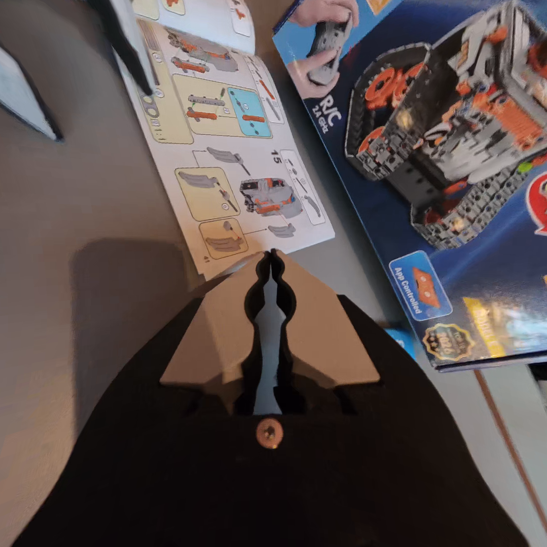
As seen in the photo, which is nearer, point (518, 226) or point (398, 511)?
point (398, 511)

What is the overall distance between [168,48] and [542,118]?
0.237 m

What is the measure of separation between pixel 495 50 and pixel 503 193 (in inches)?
3.33

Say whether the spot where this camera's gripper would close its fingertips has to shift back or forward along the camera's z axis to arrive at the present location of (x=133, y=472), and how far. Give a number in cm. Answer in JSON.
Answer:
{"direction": "back", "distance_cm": 10.9}

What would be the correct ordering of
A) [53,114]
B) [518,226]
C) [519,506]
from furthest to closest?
[519,506] → [518,226] → [53,114]

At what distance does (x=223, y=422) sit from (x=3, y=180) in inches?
5.42

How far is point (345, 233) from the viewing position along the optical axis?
0.702 ft

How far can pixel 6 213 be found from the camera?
9.7cm

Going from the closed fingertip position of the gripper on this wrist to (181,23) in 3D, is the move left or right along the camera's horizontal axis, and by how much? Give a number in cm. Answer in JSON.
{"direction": "left", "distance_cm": 6.7}

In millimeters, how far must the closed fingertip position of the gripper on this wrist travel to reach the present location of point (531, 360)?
193

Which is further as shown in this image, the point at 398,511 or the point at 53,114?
the point at 53,114

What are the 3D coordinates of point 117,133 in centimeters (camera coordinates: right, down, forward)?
(-8.9, -8.0, 13.1)

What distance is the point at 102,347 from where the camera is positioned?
0.101 metres

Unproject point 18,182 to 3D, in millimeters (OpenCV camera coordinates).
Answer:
(-114, -40, 102)

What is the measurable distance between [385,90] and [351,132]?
0.033 metres

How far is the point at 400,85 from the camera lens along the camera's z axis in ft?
0.533

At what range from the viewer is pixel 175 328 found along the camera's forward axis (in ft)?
0.267

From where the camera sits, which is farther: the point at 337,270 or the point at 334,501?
the point at 337,270

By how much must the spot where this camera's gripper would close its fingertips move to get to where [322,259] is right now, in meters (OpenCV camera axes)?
(0.042, 0.002, 0.036)

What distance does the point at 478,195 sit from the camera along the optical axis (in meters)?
0.153

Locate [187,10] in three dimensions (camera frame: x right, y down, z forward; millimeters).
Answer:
(-64, -197, 172)

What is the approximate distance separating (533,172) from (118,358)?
0.825 feet

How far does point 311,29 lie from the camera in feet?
0.602

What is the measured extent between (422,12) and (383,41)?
24 mm

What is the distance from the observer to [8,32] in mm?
116

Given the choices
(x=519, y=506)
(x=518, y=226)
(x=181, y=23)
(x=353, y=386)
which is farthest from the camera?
(x=519, y=506)

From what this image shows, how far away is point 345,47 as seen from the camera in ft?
0.573
